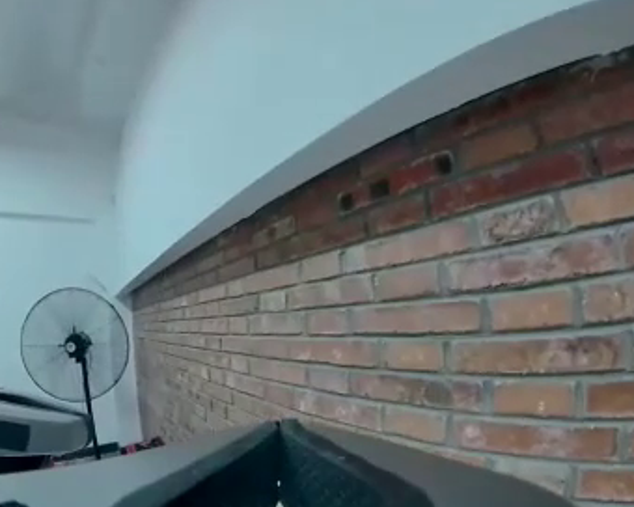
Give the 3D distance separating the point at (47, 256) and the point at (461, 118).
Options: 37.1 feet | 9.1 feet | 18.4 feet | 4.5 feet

9.1 feet

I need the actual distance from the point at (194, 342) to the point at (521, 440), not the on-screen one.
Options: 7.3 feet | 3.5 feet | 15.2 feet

3.5 feet

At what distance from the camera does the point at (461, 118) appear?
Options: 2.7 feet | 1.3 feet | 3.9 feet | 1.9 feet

1.3 feet

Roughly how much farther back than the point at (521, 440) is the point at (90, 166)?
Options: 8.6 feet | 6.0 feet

6.0 feet

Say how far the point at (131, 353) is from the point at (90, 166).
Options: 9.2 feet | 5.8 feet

5.8 feet

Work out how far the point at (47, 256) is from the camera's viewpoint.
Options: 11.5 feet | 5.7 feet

5.7 feet

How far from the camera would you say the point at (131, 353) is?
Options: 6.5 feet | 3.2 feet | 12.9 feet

6.5 feet

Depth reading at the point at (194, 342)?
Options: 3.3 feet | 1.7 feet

3.3 feet

